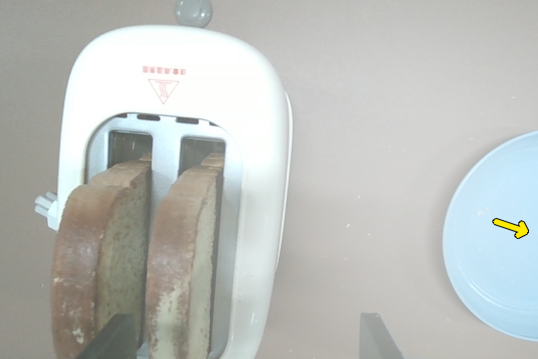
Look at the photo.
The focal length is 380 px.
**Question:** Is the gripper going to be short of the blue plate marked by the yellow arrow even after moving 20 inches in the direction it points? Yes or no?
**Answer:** No

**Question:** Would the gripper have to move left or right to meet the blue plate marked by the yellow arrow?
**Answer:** Right

